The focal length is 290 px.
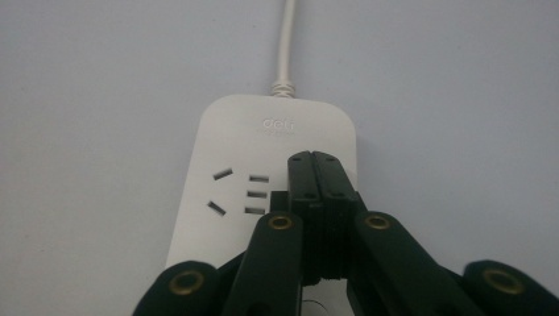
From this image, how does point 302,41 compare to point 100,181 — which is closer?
point 100,181

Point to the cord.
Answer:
(286, 40)

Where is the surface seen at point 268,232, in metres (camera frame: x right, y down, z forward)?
(-0.003, 0.018, 0.068)

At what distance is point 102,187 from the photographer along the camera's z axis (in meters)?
0.148

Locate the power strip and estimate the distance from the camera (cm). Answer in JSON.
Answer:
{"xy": [264, 132], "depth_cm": 13.7}

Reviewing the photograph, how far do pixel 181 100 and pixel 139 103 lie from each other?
2.4cm

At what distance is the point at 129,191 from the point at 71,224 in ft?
0.098

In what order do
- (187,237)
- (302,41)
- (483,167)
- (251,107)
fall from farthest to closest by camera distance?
1. (302,41)
2. (483,167)
3. (251,107)
4. (187,237)

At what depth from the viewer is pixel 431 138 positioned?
0.559 ft

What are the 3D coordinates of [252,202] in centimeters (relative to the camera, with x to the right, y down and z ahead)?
(-1.1, 1.9, 12.3)

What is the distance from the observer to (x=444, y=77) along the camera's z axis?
0.190 meters

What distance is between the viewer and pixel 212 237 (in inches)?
4.62

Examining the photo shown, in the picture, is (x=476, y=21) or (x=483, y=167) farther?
(x=476, y=21)

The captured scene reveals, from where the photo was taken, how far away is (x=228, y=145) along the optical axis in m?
0.135

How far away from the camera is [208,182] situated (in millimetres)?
127

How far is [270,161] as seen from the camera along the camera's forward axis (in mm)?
132

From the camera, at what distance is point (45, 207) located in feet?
0.468

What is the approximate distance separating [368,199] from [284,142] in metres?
0.057

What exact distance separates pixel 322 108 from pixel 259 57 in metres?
0.072
